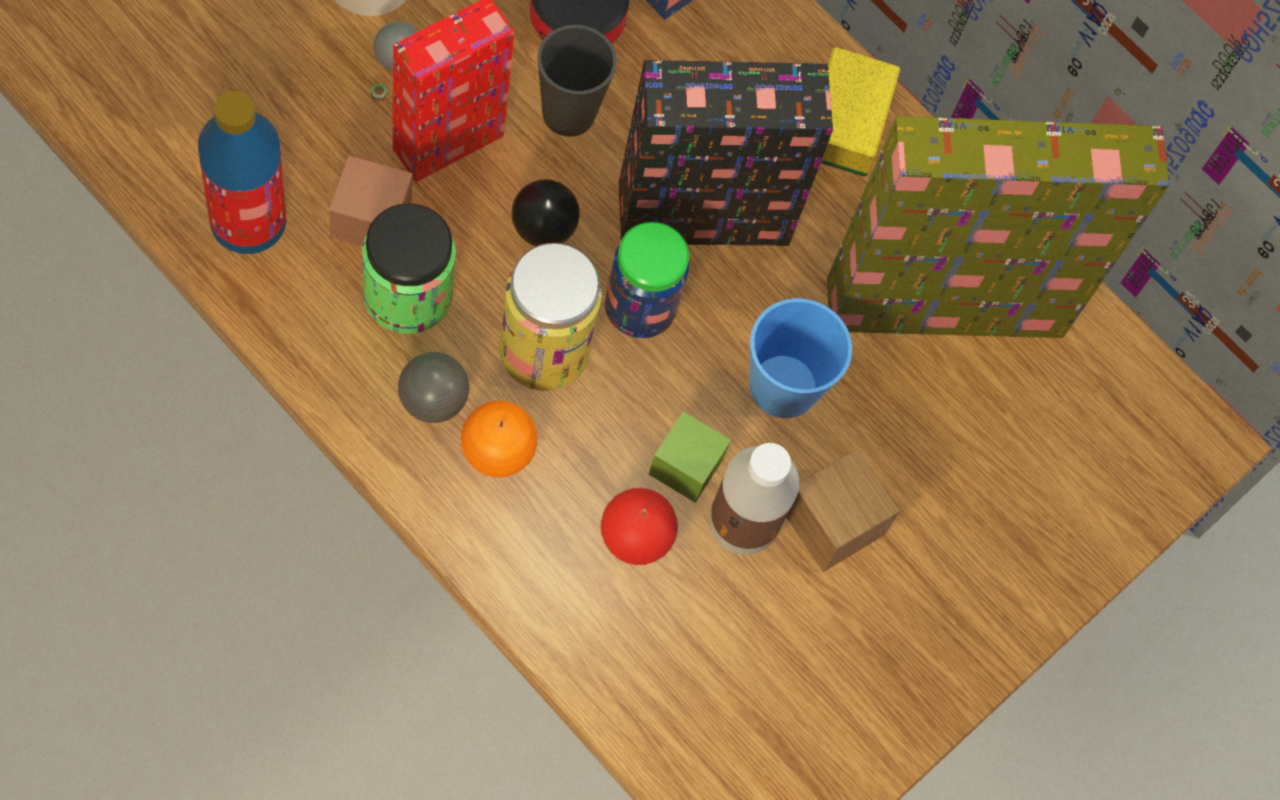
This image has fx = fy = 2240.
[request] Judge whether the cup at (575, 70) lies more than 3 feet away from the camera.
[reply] yep
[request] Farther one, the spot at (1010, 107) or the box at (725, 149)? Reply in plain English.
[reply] Probably the spot at (1010, 107).
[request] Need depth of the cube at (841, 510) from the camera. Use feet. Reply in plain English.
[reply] It's 5.7 feet away.
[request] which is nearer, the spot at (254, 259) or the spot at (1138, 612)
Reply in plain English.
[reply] The spot at (254, 259) is closer.
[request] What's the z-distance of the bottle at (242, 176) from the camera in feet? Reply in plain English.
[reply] Its depth is about 5.6 feet.
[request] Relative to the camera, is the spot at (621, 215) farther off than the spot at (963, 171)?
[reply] yep
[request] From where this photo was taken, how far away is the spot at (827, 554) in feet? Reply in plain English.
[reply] It's 5.8 feet away.
